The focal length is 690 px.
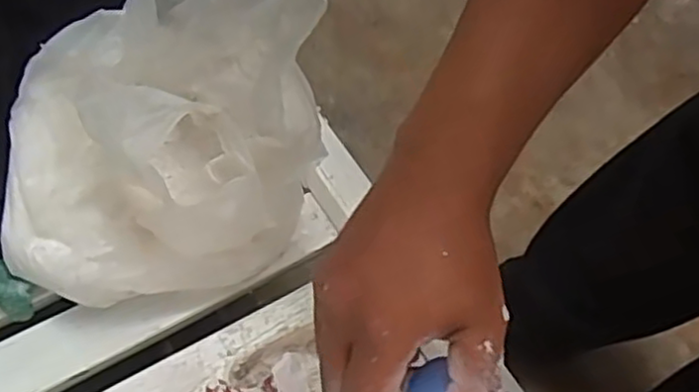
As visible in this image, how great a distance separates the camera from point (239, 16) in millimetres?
505

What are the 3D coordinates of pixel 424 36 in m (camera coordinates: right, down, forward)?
(0.130, -0.283, 1.254)

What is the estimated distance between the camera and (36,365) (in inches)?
18.96

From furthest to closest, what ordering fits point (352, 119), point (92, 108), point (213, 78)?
point (352, 119)
point (213, 78)
point (92, 108)

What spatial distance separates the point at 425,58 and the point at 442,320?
0.941 meters

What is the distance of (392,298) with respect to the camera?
1.027 feet

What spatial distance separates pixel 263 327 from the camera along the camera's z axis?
53.6 centimetres

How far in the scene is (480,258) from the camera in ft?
1.075

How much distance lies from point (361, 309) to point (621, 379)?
824 mm

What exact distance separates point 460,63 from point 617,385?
81.2 centimetres

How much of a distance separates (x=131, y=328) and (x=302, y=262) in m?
0.147

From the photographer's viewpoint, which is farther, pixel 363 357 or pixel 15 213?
pixel 15 213

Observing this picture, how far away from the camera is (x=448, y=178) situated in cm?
33.7

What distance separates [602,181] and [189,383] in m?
0.537

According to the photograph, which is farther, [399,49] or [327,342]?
[399,49]

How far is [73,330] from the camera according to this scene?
498 mm

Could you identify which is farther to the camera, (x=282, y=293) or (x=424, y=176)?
(x=282, y=293)

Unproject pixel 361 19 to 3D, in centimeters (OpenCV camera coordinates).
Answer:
(1.9, -32.0, 126.6)

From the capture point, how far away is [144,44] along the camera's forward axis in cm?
52.3

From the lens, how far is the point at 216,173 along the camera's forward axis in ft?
1.691

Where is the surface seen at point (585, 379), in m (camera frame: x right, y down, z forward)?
(0.324, 0.256, 1.034)

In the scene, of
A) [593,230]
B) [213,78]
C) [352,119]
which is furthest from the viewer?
[352,119]

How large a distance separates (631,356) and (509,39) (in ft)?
2.650
